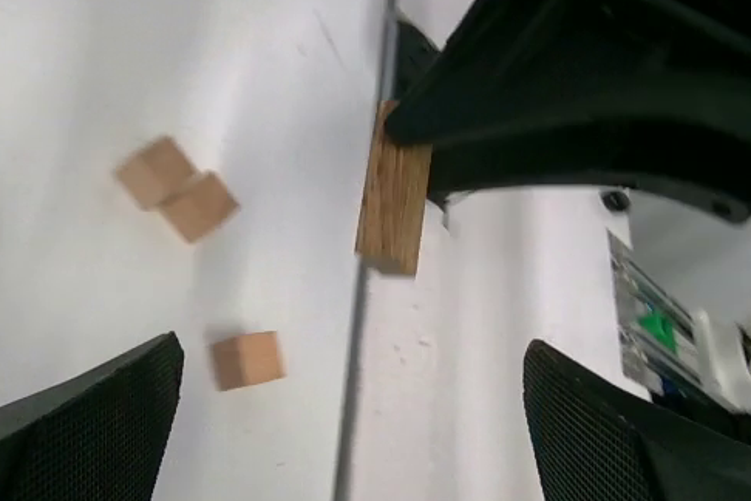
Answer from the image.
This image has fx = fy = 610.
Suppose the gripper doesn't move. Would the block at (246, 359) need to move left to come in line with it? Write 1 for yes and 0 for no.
0
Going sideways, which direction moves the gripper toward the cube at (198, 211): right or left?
Left.
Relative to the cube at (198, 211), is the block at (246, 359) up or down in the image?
Down.
